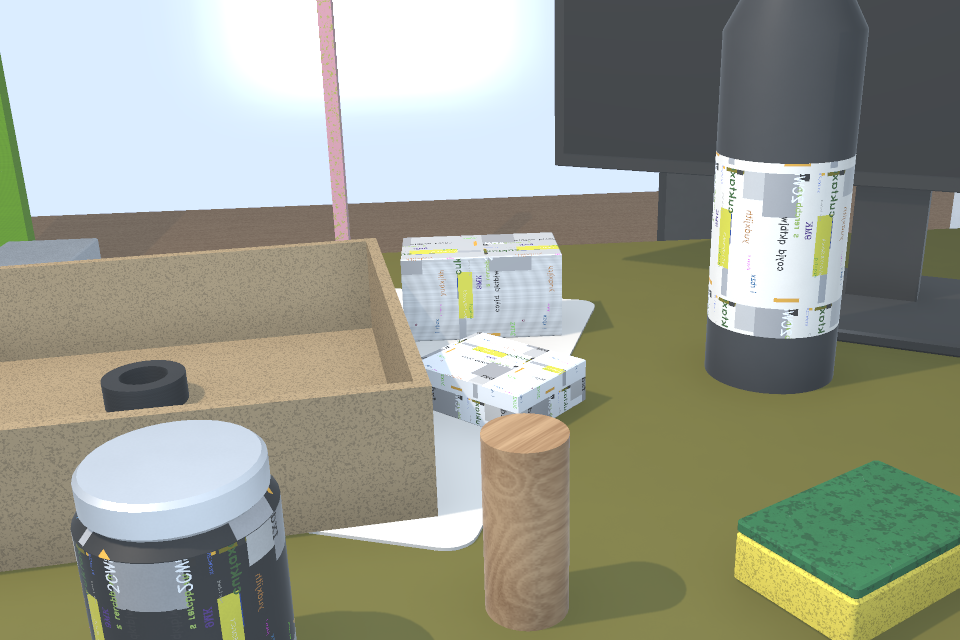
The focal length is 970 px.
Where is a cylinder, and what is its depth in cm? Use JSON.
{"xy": [526, 520], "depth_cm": 40.6}
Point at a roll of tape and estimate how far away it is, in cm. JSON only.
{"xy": [148, 394], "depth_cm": 62.8}
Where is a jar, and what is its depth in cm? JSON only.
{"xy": [182, 536], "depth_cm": 33.4}
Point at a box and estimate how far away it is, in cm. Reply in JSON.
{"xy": [502, 379], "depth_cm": 60.8}
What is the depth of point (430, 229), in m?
4.555
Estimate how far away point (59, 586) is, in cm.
46.6
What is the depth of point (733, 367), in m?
0.660
